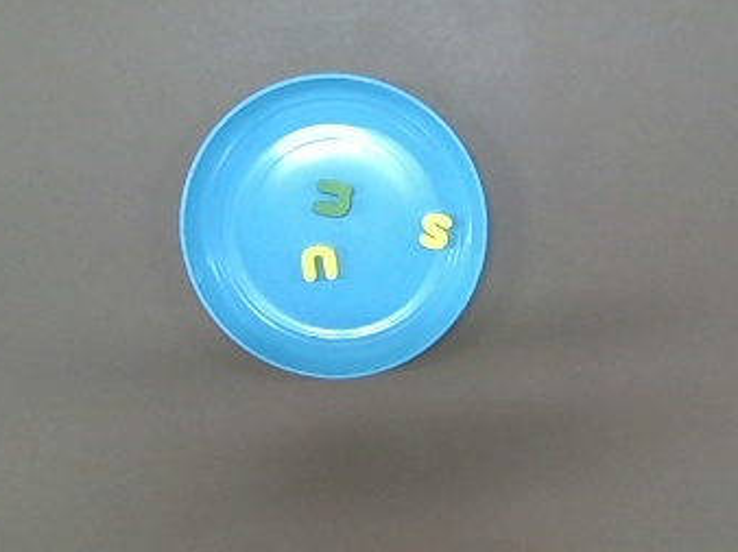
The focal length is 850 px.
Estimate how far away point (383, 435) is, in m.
0.592
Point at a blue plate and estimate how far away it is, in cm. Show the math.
Location: (247, 252)
Edges: (180, 226), (487, 226)
Size in the image = 487 - 180 = 307 px
True size ~ 19.9 cm
Distance from the camera = focal length * true size / size in the image = 850 * 19.9 / 307 = 55.1 cm
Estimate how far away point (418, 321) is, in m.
0.568
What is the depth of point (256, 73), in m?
0.552
